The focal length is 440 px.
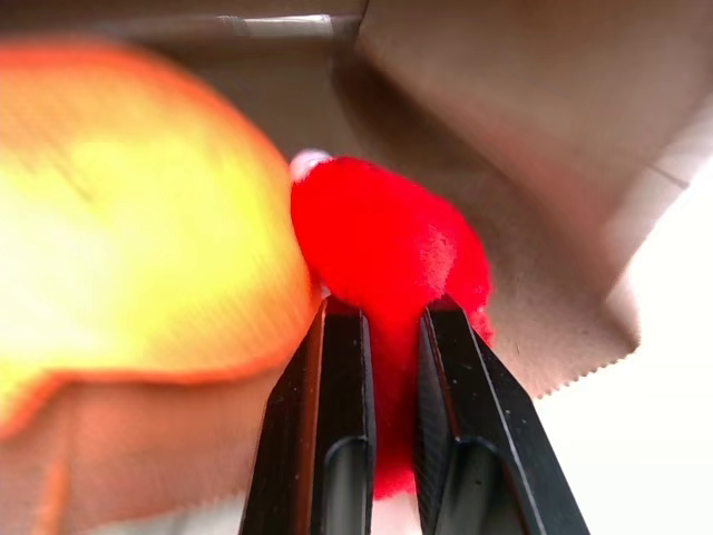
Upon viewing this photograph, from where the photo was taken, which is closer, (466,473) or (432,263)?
(466,473)

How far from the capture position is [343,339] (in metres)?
0.071

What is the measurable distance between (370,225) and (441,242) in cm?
1.5

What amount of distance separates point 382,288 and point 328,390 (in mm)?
24

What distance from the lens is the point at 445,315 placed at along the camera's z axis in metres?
0.076

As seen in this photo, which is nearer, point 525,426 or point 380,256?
point 525,426

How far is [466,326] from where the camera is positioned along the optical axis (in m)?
0.075

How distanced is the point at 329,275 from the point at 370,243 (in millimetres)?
11

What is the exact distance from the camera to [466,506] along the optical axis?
0.205ft

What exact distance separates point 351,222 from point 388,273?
0.055ft

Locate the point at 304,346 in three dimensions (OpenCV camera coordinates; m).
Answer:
(-0.008, 0.013, 0.073)

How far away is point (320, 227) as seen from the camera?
0.097m

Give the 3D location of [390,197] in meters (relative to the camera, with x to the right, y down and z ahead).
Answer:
(0.008, -0.015, 0.095)

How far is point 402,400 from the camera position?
76mm

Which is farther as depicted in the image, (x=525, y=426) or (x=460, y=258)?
(x=460, y=258)

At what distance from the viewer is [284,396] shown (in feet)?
0.214

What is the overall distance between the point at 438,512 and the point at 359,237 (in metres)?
0.050

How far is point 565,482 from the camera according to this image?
5.6 centimetres

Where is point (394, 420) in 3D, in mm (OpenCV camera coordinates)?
(7, 27, 76)

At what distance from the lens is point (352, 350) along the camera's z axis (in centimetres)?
6.9

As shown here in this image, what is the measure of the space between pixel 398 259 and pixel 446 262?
0.011 meters
